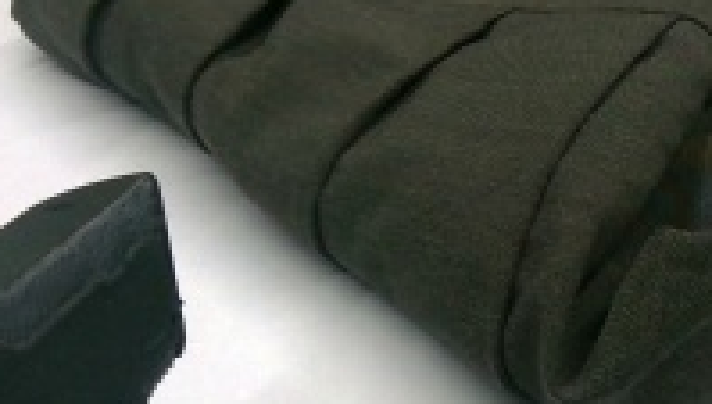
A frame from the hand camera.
What is the distance between the camera and the spot at (237, 194)? Round it. Write numbers in words. Nine inches
Depth of the spot at (538, 248) from the viewer? Round it. Write numbers in words. Six inches
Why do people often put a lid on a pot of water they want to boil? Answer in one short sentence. The lid traps heat, so the water boils sooner.
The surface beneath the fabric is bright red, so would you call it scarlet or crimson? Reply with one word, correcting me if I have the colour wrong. White
what is distance of the cloth near (517, 134) to the camera
Round it. Write numbers in words. Six inches
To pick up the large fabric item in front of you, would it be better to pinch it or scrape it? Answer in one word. Pinch
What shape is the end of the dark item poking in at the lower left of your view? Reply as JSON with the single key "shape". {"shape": "wedge"}
